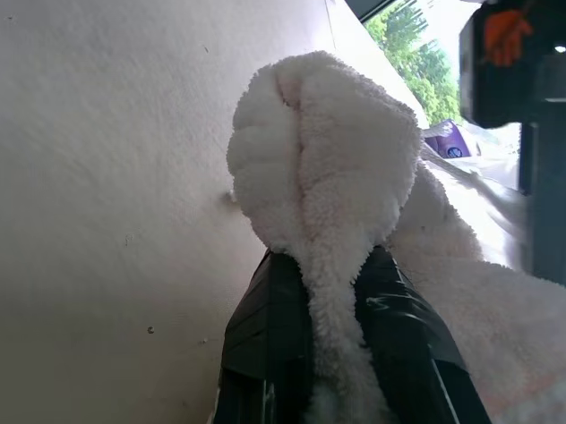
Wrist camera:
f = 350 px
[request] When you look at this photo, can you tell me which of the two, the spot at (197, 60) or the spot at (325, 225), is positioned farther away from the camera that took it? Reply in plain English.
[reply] Between the spot at (197, 60) and the spot at (325, 225), the more distant from the lens is the spot at (197, 60).
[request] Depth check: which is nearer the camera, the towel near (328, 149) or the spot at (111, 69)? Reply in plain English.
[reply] From the camera's viewpoint, the closer of the towel near (328, 149) and the spot at (111, 69) is the towel near (328, 149).
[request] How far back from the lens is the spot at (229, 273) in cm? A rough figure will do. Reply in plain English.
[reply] Looking through the camera, the spot at (229, 273) is about 13cm away.
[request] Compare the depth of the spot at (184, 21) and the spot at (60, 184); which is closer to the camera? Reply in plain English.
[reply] Between the spot at (184, 21) and the spot at (60, 184), the one that comes first in depth is the spot at (60, 184).
